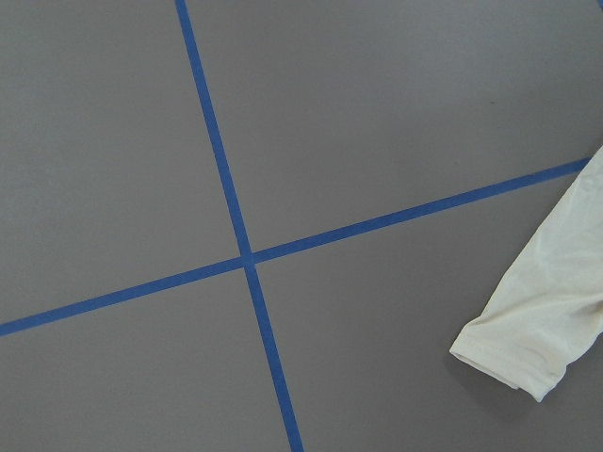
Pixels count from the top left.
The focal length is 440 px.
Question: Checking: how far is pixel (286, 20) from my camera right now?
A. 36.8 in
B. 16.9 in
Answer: B. 16.9 in

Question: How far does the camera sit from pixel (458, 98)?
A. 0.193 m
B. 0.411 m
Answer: B. 0.411 m

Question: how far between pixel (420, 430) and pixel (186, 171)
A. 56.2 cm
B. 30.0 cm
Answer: B. 30.0 cm

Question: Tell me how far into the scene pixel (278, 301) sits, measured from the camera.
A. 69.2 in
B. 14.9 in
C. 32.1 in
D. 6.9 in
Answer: B. 14.9 in

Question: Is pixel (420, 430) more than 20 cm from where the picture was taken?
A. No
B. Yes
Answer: B. Yes

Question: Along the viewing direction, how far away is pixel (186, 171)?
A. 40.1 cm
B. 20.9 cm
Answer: A. 40.1 cm

